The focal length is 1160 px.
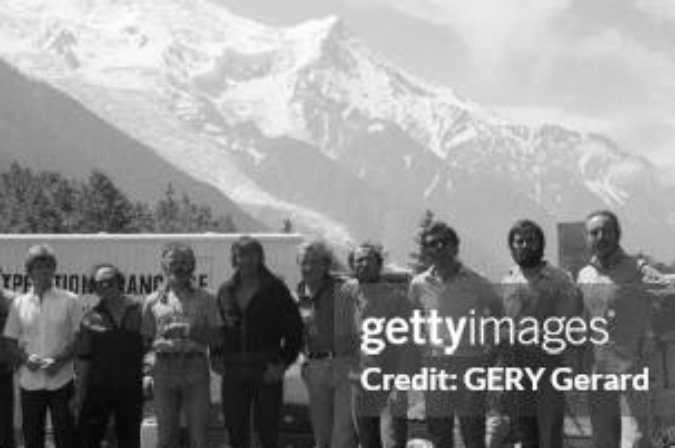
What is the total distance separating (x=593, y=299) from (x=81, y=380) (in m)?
3.42

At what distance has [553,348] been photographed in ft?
23.0

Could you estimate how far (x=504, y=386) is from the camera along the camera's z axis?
7065mm

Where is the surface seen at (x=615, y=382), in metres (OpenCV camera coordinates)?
(1.58, 0.90, 6.89)

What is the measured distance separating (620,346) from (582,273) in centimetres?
49

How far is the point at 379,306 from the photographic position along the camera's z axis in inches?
287

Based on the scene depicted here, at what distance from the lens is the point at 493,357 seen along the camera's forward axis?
279 inches

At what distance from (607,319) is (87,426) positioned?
3427mm

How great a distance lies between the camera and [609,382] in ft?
22.6

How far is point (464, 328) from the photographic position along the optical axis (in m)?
7.09

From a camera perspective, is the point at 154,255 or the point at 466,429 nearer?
the point at 466,429

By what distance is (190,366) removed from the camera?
7.74m

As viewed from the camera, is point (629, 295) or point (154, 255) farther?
point (154, 255)

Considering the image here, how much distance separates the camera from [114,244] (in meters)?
13.8

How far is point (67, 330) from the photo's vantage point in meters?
7.76

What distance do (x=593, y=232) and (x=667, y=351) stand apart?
0.95 metres

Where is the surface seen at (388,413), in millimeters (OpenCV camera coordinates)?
(311, 1175, 7311)

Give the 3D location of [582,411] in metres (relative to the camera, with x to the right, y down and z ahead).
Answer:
(1.45, 1.12, 7.18)

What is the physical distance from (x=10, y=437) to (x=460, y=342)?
3.16 metres

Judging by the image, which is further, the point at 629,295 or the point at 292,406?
the point at 292,406

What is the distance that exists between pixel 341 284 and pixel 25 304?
2167 millimetres
